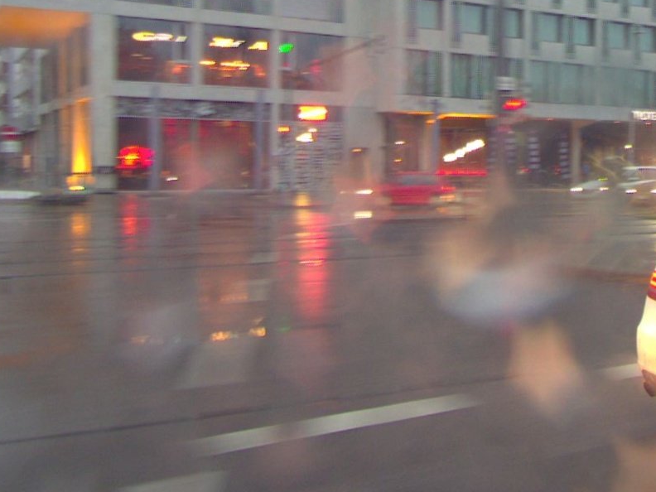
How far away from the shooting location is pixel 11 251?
34.2m

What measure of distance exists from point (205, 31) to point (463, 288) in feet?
94.9

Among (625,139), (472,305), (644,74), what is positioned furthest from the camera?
(644,74)

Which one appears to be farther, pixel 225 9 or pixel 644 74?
pixel 644 74

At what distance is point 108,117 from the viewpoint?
38.7 metres

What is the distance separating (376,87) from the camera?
4448 cm

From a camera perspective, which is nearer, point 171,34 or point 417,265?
point 417,265

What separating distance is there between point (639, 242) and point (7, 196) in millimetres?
33287

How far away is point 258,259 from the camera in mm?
11457

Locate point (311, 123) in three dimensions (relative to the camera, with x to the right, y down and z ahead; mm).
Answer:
(-908, -6328, 43673)

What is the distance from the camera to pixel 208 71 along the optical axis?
40709mm

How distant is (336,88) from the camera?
1732 inches

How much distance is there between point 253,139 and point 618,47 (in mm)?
26046

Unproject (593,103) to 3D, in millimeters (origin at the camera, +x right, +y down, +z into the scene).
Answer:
(16659, -8500, 49700)

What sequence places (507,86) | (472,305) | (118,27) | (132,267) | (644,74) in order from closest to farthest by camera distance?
(132,267), (472,305), (507,86), (118,27), (644,74)

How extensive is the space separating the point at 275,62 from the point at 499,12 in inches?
909

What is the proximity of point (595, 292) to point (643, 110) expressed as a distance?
52.1 metres

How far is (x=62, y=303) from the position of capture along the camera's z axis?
34575 mm

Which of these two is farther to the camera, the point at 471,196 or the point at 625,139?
the point at 625,139

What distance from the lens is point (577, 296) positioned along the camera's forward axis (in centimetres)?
388

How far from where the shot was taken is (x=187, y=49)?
132ft

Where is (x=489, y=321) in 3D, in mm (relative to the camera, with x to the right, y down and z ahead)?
(4315, 1920, 21734)

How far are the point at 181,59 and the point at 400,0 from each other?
1209 centimetres
